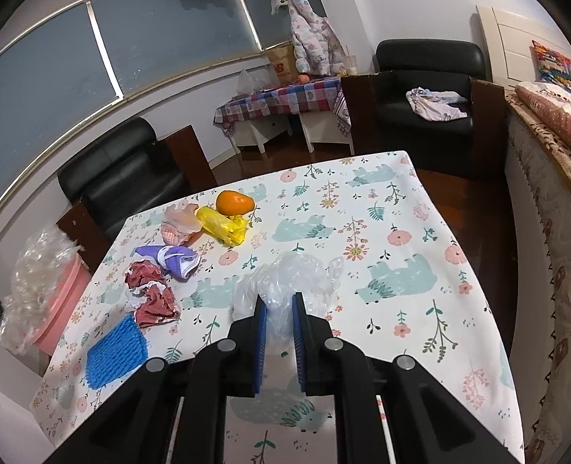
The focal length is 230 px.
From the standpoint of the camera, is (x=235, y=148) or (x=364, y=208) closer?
(x=364, y=208)

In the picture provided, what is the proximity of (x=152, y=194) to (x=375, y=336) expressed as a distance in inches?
48.75

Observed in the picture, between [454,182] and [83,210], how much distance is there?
181.9 centimetres

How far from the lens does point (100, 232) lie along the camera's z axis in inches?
34.63

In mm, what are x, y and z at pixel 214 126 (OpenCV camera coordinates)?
(-662, -996, 1960)

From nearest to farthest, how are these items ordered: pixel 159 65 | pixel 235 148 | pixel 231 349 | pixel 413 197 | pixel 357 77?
pixel 231 349, pixel 413 197, pixel 357 77, pixel 159 65, pixel 235 148

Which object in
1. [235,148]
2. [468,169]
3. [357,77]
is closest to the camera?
[468,169]

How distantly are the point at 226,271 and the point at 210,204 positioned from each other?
6.07 inches

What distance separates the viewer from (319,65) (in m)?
1.42

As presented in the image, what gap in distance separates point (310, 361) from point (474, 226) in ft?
3.26

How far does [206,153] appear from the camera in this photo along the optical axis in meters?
1.99

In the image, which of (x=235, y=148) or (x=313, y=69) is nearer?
(x=313, y=69)

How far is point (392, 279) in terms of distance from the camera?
0.538ft

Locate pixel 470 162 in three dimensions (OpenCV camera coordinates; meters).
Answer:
(0.912, -0.353, 0.847)

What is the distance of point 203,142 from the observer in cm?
192.7

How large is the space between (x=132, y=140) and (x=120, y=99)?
422 millimetres

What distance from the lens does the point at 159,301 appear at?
182mm

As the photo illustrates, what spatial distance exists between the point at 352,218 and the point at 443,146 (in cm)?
105.1

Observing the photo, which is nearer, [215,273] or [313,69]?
[215,273]

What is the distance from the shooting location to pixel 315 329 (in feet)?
0.29

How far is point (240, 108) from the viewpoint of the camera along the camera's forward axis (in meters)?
1.73

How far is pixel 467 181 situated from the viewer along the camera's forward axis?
0.92 m

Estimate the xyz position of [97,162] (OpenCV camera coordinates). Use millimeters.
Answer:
(-1261, -489, 1143)
